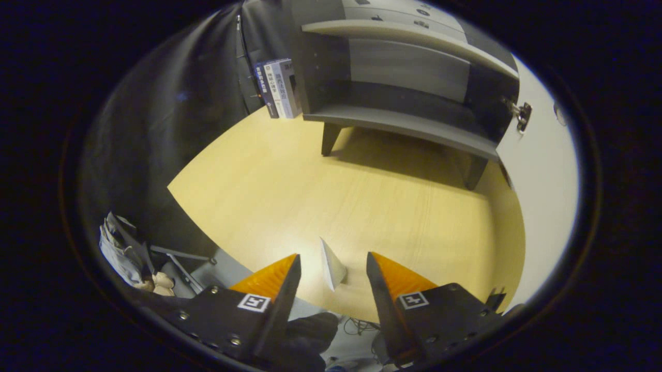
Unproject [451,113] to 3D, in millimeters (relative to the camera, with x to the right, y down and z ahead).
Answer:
(248, -195, 260)

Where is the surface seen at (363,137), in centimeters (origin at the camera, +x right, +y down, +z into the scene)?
(7.5, -16.8, 42.0)

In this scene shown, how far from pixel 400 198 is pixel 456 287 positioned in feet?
0.813

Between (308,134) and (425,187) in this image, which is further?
(308,134)

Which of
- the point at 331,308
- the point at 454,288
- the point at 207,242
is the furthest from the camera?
the point at 207,242

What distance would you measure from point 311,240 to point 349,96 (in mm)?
340

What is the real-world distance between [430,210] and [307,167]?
0.901 feet

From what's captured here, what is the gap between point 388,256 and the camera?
0.241 meters

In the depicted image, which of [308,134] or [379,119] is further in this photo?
[308,134]

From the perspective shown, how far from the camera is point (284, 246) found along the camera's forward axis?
263 mm

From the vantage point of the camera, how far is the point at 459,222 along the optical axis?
257 millimetres

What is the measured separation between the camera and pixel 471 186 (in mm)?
290

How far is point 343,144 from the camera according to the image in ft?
1.335

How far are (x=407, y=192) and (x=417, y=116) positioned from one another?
167mm

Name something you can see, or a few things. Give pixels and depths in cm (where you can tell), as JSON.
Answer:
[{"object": "small white folded card", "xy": [331, 268]}, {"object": "table", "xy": [290, 181], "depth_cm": 34.6}, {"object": "cabinet", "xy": [399, 77], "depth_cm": 34.9}]

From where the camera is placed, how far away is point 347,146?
0.399m

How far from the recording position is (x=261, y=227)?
0.286 meters

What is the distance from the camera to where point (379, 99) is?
0.294 meters
